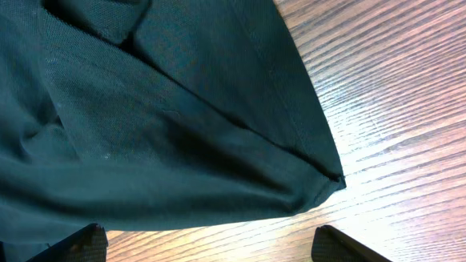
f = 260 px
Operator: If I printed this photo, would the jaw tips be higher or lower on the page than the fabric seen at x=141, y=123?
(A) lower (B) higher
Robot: (A) lower
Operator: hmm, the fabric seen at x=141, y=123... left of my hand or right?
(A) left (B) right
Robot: (A) left
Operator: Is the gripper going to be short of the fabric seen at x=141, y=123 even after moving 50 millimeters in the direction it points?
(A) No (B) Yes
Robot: (B) Yes
